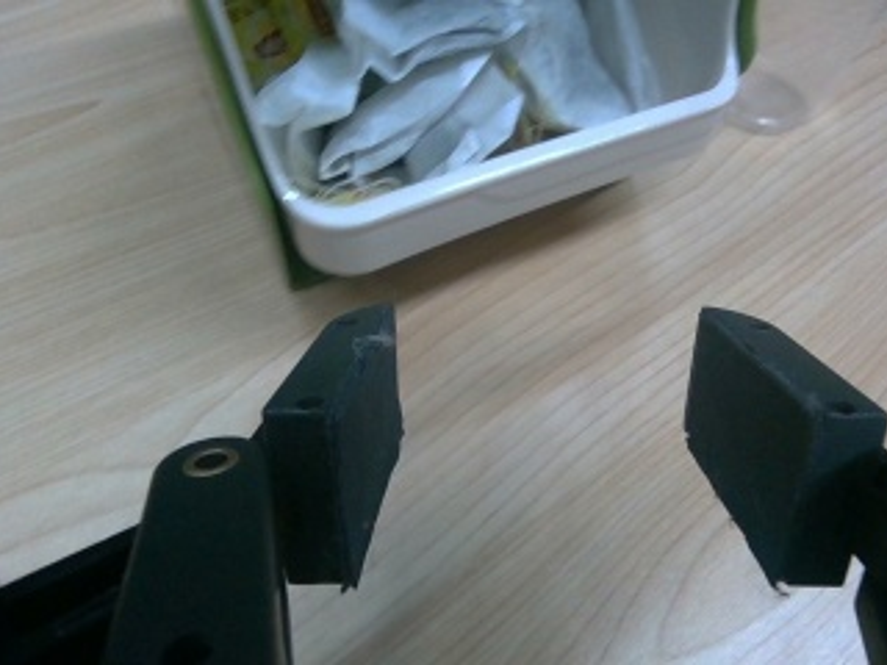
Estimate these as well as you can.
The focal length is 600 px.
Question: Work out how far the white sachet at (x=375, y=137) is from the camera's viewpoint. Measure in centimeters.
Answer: I'd say 16.9 cm.

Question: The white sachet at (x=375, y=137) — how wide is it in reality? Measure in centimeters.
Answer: It measures about 1.5 cm.

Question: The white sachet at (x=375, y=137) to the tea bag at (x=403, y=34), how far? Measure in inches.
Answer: It comes to 1.1 in.

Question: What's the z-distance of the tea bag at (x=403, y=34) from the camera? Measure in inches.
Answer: The tea bag at (x=403, y=34) sits about 6.1 in away.

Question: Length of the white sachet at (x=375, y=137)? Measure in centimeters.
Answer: I'd put the white sachet at (x=375, y=137) at 5.2 cm.

